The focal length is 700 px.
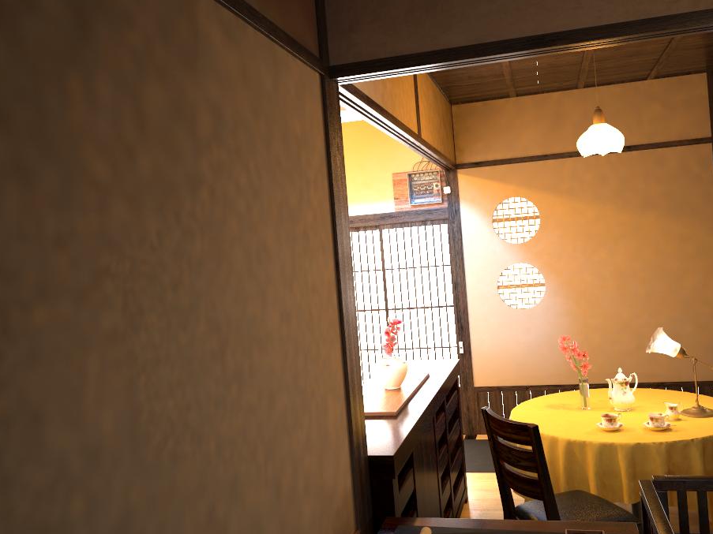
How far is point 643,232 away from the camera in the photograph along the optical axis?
19.7ft

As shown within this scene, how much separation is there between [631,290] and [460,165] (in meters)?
1.85

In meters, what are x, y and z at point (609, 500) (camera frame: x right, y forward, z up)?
(1.30, 3.62, -1.20)

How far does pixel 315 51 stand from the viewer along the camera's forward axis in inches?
99.6

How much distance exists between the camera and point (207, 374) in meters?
1.58

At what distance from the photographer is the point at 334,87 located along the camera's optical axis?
2684 millimetres

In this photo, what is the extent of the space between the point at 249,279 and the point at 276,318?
0.21m

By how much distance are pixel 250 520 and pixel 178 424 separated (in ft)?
1.44

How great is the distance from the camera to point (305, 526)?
2.11 metres

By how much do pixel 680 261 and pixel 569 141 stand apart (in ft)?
4.55

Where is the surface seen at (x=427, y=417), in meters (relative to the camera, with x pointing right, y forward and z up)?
(0.36, 3.52, -0.75)

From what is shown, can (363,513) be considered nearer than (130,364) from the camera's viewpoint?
No

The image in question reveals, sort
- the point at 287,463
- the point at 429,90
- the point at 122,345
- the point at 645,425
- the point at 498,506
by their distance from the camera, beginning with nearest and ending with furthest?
the point at 122,345
the point at 287,463
the point at 645,425
the point at 498,506
the point at 429,90

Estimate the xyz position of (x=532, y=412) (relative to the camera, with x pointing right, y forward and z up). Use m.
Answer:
(1.09, 4.35, -0.90)

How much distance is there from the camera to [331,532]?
2336 millimetres

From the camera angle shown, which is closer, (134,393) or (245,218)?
(134,393)

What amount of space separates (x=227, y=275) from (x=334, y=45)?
4.21 ft

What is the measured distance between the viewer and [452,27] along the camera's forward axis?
99.2 inches

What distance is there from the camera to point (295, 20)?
7.68ft

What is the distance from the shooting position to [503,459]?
335cm

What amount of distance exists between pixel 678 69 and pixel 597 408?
3.06 metres

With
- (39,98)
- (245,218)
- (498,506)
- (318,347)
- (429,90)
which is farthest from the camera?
(429,90)

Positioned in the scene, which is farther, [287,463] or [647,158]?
[647,158]
